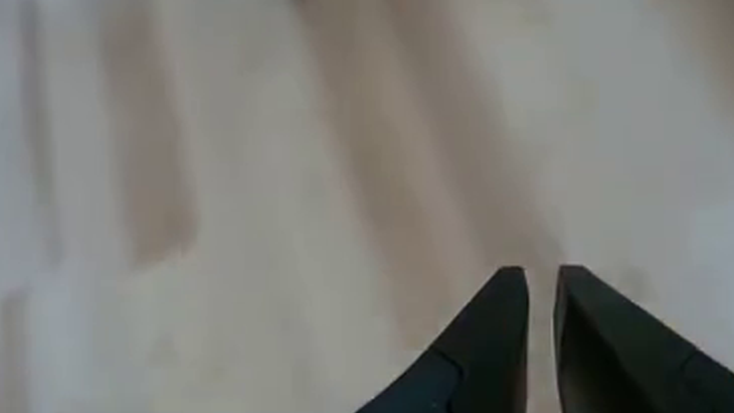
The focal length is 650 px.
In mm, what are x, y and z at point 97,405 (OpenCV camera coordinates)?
(-135, 102, 363)

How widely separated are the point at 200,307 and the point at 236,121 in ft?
0.335

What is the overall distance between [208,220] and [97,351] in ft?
0.296

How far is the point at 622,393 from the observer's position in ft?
0.229

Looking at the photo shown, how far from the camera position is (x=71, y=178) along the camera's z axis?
425 mm

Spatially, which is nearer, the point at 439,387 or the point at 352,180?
the point at 439,387

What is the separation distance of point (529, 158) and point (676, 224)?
0.233 feet

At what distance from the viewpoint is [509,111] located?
0.982 ft

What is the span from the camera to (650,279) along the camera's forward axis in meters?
0.248

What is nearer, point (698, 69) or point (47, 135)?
point (698, 69)

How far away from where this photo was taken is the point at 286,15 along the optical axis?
15.13 inches

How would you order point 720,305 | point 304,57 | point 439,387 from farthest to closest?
point 304,57 → point 720,305 → point 439,387

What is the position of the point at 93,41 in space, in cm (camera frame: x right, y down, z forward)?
(-17.5, -10.8, 45.6)

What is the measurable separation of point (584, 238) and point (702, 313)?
0.183ft

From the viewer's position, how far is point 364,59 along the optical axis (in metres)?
0.348

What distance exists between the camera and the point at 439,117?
31.6 centimetres

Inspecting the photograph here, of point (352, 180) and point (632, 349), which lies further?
point (352, 180)

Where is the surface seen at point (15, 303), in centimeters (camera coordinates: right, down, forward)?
(-19.9, 5.5, 41.4)

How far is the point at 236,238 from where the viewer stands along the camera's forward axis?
35.3cm

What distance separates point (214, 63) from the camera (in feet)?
1.308

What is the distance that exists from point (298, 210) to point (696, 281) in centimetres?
19.3

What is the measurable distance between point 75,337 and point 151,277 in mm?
55

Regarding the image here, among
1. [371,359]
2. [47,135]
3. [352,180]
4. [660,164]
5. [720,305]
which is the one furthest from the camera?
[47,135]
